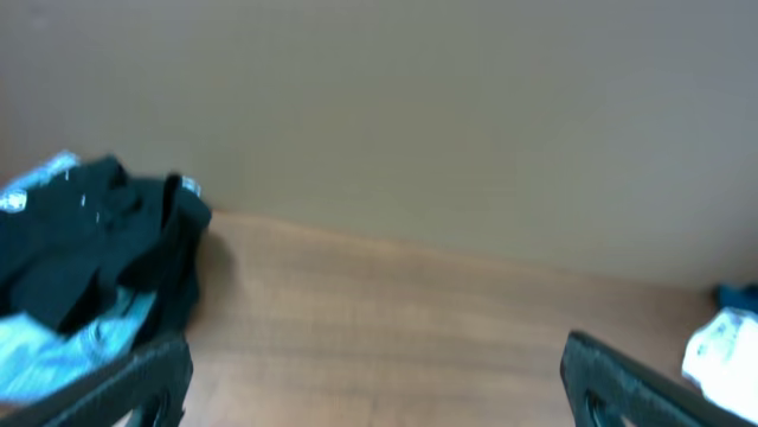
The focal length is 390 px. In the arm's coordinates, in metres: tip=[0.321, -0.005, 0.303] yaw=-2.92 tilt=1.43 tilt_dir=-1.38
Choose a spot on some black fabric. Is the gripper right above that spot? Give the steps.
Black fabric: at (107, 229)
Spot straight below the gripper: below the image
Offset right in the image: about -0.242 m
Offset up in the image: about 0.262 m
Image right, in the arm's axes = (cos(yaw), sin(yaw)) = (cos(-2.92), sin(-2.92)) = (-0.976, -0.220)
Image up, in the arm's axes = (-sin(yaw), cos(yaw)) = (0.220, -0.976)
Move = offset right * image right + offset up * image up = -0.242 * (-0.976, -0.220) + 0.262 * (0.220, -0.976) = (0.294, -0.202) m
Goal = tip + move = (0.321, -0.005) + (0.294, -0.202) = (0.615, -0.207) m
Distance to move = sqrt(0.294^2 + (-0.202)^2) = 0.357 m
Lined up (within 0.02 m)? 0.357 >= 0.02, so no
